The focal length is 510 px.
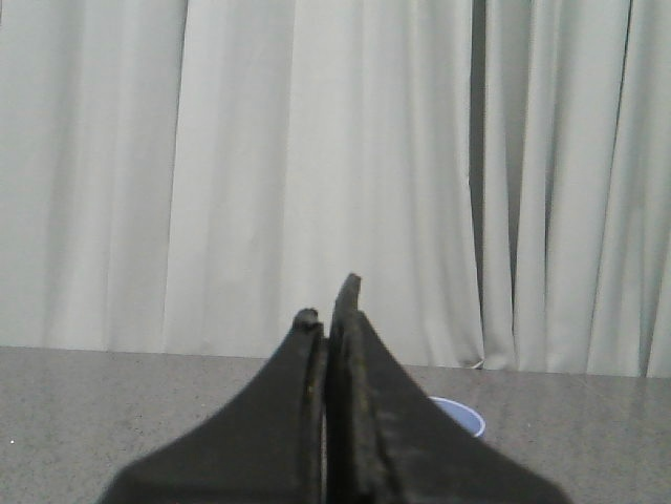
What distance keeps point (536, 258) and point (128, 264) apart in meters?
0.655

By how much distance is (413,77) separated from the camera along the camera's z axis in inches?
31.12

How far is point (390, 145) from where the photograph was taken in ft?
2.657

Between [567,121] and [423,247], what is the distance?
12.13 inches

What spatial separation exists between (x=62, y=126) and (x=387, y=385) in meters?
0.835

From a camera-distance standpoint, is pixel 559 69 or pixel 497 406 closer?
pixel 497 406

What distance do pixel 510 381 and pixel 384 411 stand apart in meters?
0.808

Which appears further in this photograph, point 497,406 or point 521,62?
point 521,62

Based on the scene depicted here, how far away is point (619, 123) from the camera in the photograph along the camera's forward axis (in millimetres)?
833

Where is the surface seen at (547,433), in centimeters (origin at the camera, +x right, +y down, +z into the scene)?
(26.1, 25.2, 64.0)

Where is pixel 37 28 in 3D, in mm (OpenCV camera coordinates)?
(-445, -297, 770)

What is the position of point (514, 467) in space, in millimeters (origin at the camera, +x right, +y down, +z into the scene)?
(23, 30, 66)

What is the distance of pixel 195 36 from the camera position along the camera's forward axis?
0.781 m

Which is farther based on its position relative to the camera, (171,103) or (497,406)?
(171,103)

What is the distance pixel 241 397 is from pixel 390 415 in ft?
0.077

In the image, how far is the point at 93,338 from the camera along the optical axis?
81.9 cm

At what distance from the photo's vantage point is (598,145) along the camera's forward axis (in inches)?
32.67

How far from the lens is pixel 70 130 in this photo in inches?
30.88

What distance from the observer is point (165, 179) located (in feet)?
2.616

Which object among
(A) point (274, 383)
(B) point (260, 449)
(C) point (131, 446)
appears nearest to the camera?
(B) point (260, 449)

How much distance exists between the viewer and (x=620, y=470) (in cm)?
56.2

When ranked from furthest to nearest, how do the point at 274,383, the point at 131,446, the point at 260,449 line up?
the point at 131,446, the point at 274,383, the point at 260,449
